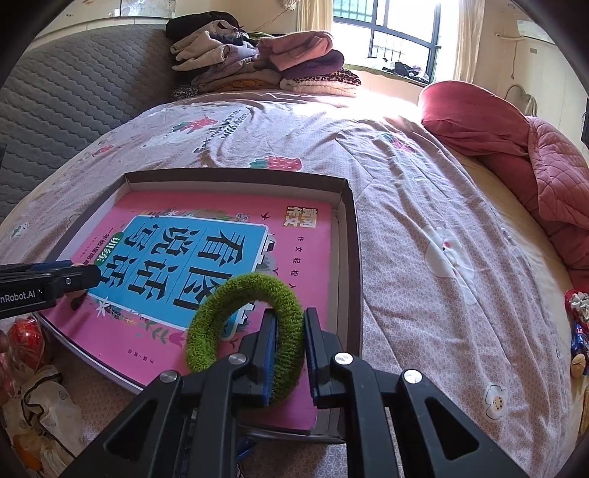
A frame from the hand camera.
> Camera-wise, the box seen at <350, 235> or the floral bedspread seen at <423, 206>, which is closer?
The box.
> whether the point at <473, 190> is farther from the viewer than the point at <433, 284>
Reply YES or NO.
YES.
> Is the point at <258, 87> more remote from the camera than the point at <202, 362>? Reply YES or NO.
YES.
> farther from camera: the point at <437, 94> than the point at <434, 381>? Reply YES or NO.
YES.
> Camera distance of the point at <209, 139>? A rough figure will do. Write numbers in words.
Three hundred fifty-nine millimetres.
